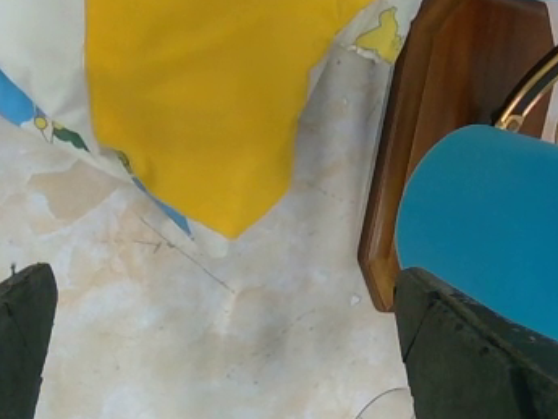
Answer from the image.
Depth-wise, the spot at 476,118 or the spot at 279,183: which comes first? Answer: The spot at 279,183 is nearer the lens.
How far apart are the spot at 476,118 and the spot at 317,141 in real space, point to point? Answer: Close to 4.3 inches.
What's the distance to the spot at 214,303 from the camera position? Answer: Estimated at 14.1 inches.
